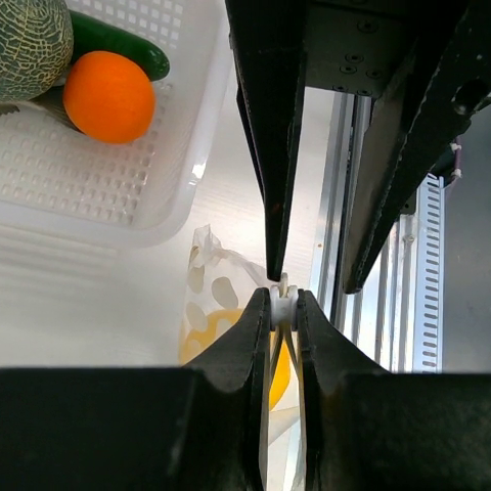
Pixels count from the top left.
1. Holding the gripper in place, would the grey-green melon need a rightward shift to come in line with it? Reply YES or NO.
YES.
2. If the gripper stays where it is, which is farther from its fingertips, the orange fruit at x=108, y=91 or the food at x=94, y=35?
The food.
